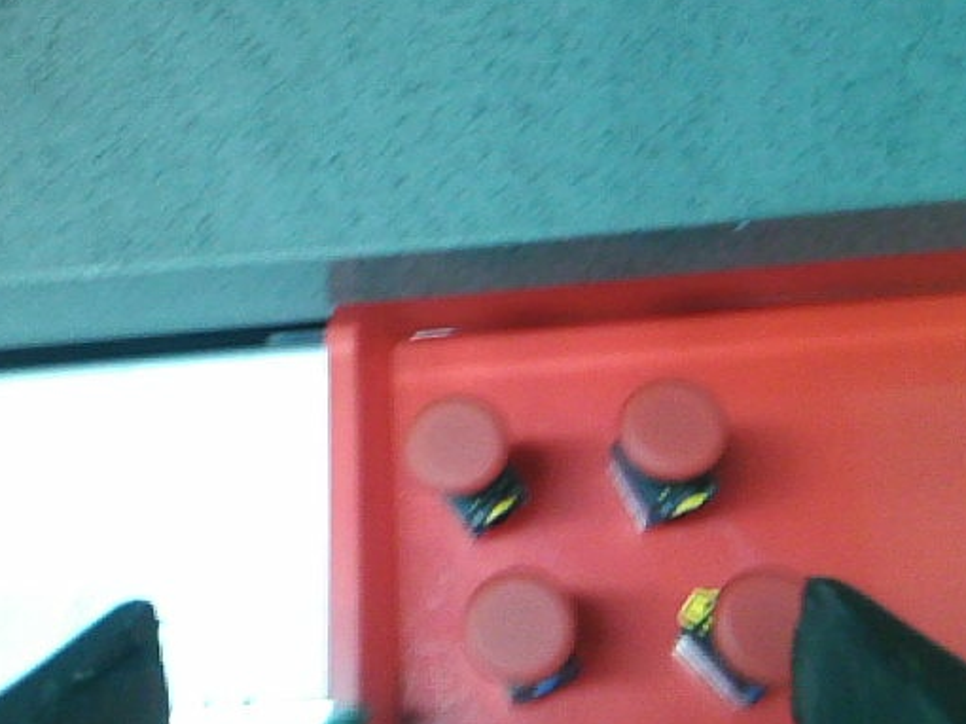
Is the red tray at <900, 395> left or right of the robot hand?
I'd say right.
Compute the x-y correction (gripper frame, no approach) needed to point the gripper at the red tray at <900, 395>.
Move 7.2 in right and 2.6 in down.
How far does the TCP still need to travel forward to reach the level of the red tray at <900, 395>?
It's 11.0 in.
